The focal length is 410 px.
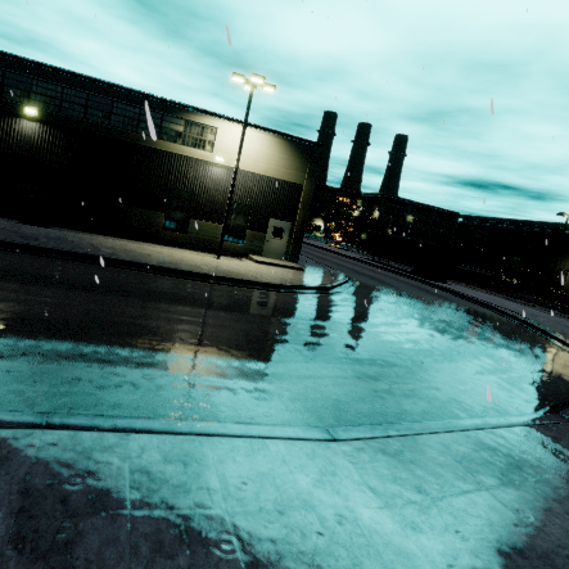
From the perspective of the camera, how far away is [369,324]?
15577 millimetres

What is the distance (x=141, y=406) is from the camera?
6.11 m

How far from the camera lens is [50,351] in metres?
7.16

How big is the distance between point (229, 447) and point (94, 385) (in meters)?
2.58

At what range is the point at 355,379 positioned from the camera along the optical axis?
936 centimetres

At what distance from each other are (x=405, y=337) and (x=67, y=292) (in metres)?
10.9

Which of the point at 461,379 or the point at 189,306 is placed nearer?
the point at 461,379

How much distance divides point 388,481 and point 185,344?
205 inches

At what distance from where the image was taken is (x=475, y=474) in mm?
5928

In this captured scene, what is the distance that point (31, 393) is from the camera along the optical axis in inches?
226

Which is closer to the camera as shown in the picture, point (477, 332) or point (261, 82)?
point (477, 332)

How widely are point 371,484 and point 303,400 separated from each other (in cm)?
266

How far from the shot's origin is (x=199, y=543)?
3.65m

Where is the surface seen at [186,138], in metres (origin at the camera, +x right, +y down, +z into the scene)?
(-5.64, -8.48, 23.13)

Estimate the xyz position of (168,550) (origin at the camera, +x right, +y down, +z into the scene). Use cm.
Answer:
(-95, 217, 351)

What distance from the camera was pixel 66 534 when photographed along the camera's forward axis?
3411 millimetres

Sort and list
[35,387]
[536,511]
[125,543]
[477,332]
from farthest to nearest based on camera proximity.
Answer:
[477,332] → [35,387] → [536,511] → [125,543]

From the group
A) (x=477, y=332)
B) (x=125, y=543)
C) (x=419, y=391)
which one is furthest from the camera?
(x=477, y=332)

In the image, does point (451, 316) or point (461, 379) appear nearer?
point (461, 379)

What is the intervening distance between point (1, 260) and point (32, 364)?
25.9 ft

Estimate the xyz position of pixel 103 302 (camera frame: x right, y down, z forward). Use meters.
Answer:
(-4.68, 0.44, 10.60)

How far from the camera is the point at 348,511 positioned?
14.9 ft

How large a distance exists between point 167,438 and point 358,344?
8.19 metres
